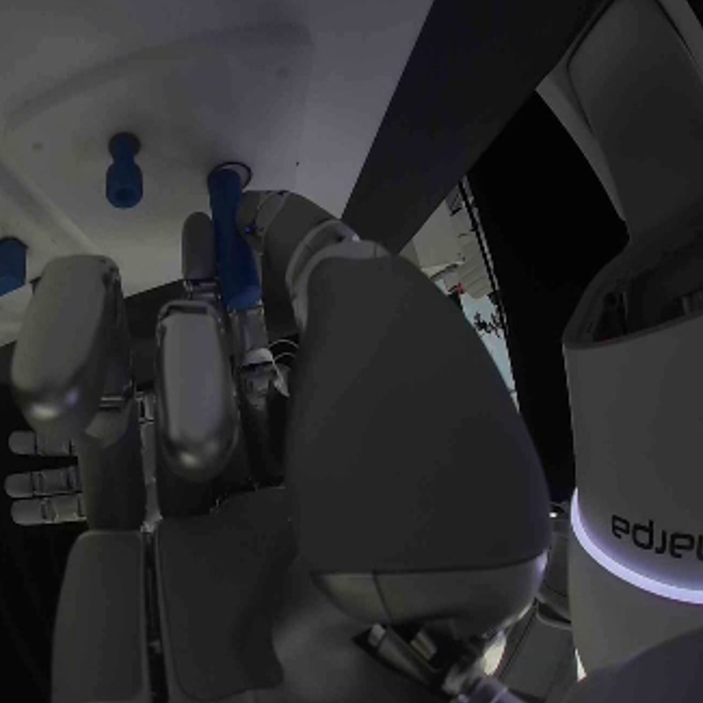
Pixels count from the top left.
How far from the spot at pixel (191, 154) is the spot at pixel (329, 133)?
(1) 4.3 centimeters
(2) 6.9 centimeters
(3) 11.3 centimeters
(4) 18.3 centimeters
2
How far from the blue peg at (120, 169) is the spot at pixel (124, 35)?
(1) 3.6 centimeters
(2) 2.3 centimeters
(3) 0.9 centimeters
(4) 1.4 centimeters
1
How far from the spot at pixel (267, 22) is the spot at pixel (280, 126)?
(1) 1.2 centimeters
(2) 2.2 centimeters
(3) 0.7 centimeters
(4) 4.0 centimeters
4
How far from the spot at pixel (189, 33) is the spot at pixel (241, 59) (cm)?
1.9 centimeters.
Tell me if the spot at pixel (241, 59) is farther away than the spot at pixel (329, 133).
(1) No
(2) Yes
1
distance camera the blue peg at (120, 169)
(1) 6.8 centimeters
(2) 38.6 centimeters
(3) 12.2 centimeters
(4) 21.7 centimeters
1
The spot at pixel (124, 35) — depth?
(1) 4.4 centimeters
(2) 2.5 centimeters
1
